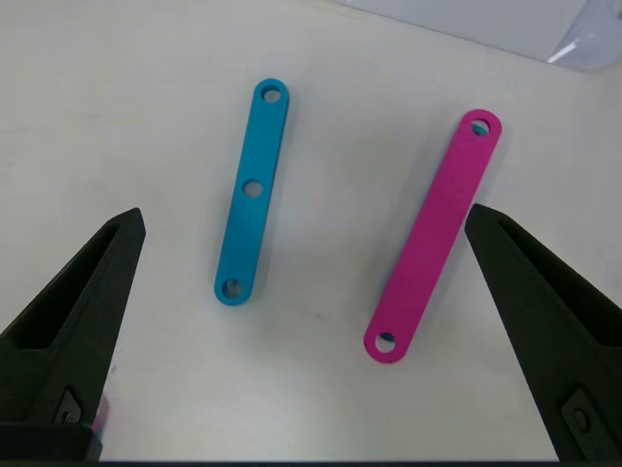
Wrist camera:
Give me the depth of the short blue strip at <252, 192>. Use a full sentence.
Looking through the camera, the short blue strip at <252, 192> is about 21.3 centimeters away.
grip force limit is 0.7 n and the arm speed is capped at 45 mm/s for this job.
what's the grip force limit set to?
the grip force limit is 0.7 n.
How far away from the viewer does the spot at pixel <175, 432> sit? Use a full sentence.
The range from the camera to the spot at pixel <175, 432> is 19.5 centimeters.
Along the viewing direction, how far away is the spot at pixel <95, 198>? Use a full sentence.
The photo places the spot at pixel <95, 198> at a depth of 21.3 centimeters.
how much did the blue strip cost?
can't tell from the photo
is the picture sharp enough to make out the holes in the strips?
yes, it's a bit soft but the holes are easy to see.
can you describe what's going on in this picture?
two flat strips with rounded ends and holes in them, one blue and one pink, lie on a pale surface. black gripper fingers come in from the left and right edges, and part of a clear or whitish object shows at the top right.
